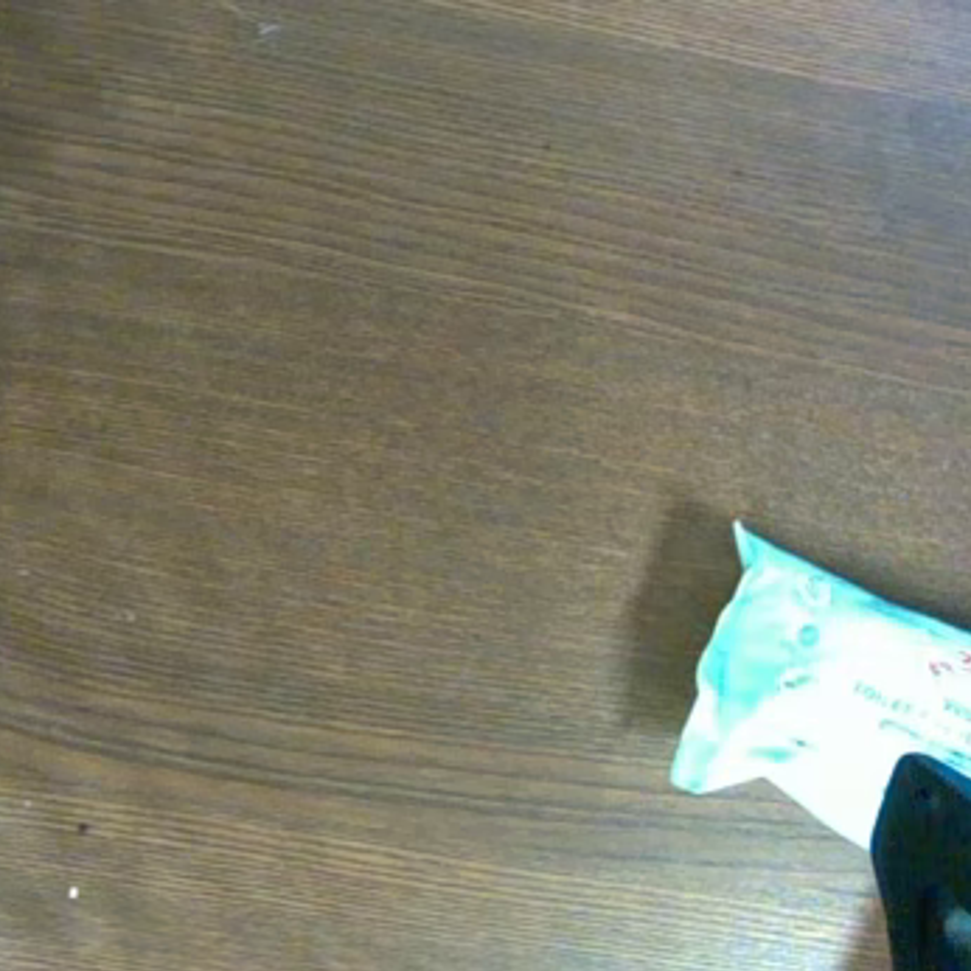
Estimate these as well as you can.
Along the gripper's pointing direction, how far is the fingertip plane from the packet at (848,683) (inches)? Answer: approximately 5.6 in
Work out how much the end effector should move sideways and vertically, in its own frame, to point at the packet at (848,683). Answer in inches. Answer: 5.5 in to the right / 3.5 in down
